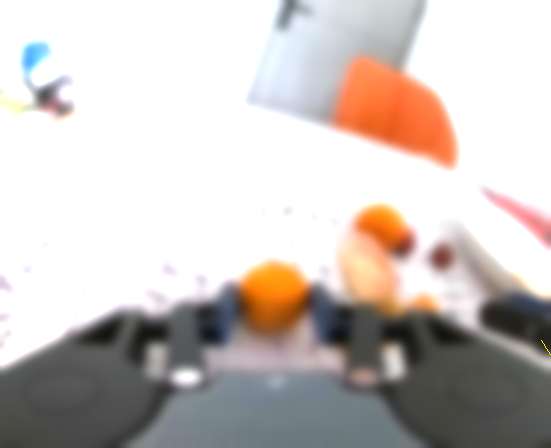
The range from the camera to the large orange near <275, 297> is 0.14 meters.
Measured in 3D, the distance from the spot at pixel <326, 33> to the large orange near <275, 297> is 1.71 meters.
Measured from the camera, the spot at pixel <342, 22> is 1.39 meters away.
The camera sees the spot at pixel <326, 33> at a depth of 1.42 meters.
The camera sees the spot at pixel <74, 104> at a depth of 1.44 meters.
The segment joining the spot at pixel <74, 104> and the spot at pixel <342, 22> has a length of 1.65 meters.
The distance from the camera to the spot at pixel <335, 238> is 0.25 meters.
